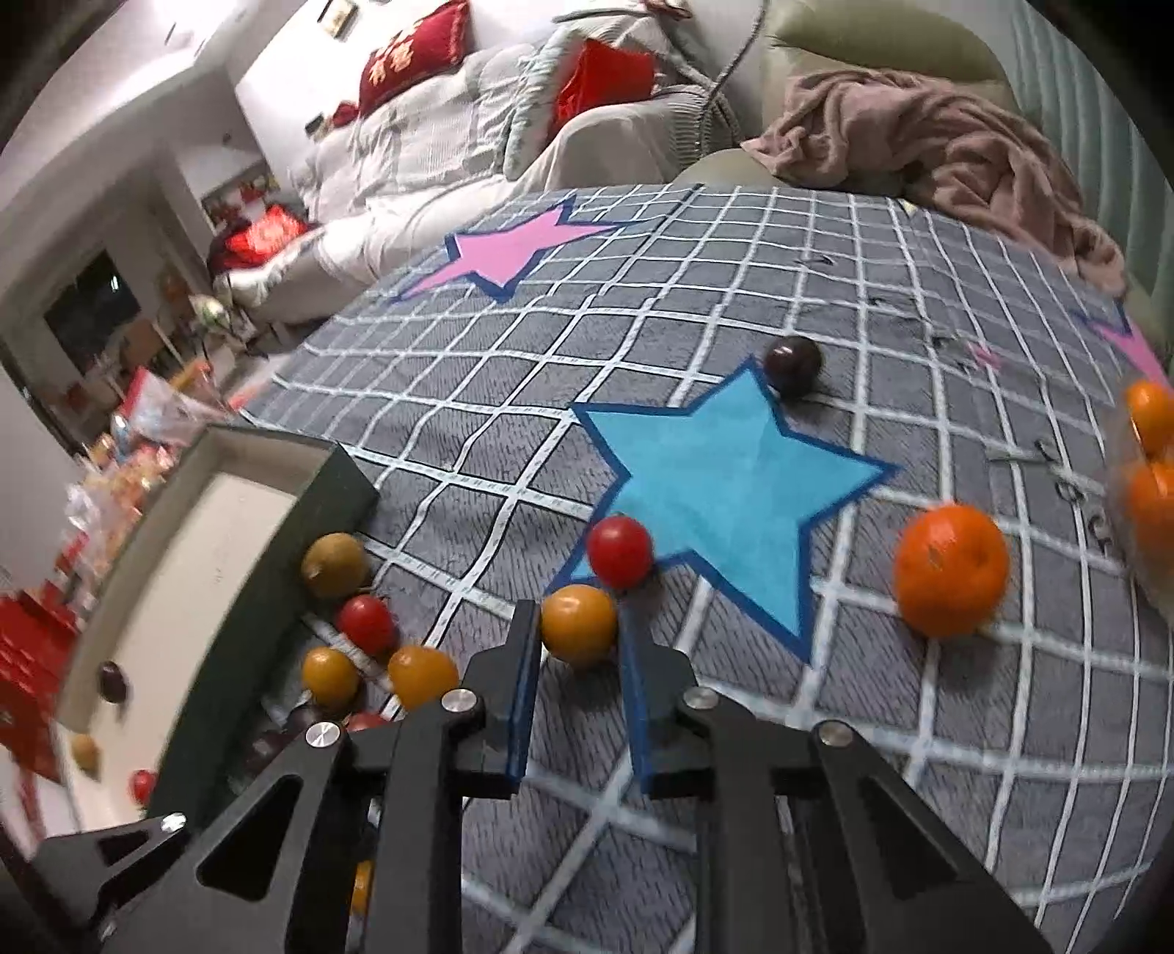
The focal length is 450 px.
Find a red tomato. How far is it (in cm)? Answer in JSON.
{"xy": [617, 541], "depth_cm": 13.2}
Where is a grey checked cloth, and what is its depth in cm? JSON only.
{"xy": [878, 293], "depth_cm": 20.3}
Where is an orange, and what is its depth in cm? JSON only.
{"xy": [952, 564], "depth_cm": 8.6}
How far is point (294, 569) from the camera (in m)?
0.16
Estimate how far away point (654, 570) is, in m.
0.14
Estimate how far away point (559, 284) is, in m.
0.28
